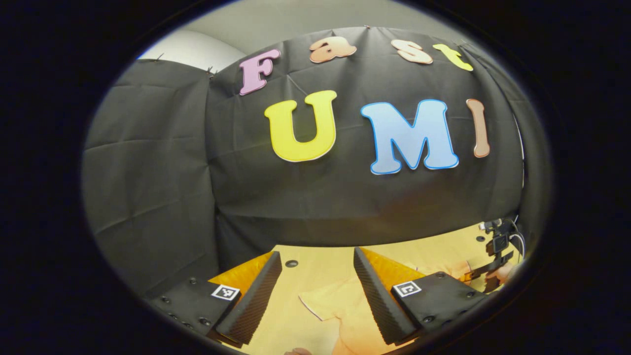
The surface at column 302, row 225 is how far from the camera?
Approximately 50.9 cm.
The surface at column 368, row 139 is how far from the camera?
Approximately 42.1 cm.
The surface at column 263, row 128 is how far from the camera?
Approximately 48.9 cm.
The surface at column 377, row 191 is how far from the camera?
Approximately 44.3 cm.
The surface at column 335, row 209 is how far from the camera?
Approximately 48.4 cm.
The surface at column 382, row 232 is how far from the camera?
Approximately 45.2 cm.
